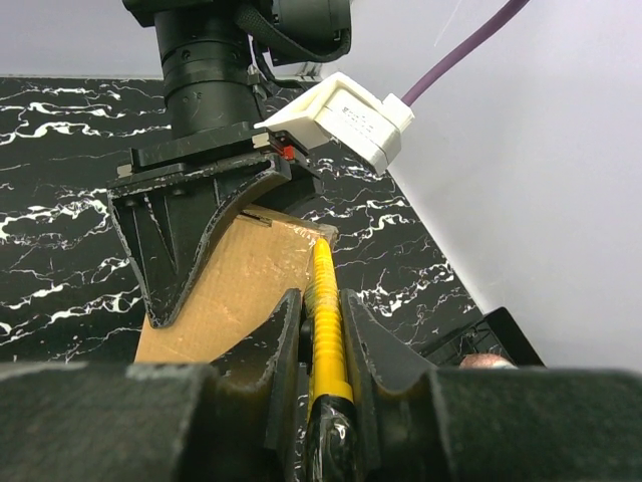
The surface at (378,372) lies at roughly seven centimetres from the camera.
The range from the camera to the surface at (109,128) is fifty-nine centimetres.
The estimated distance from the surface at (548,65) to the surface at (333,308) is sixty-two centimetres.
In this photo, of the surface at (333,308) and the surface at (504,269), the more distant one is the surface at (504,269).
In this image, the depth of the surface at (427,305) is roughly sixty-nine centimetres.
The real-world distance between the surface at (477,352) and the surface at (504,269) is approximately sixteen centimetres.
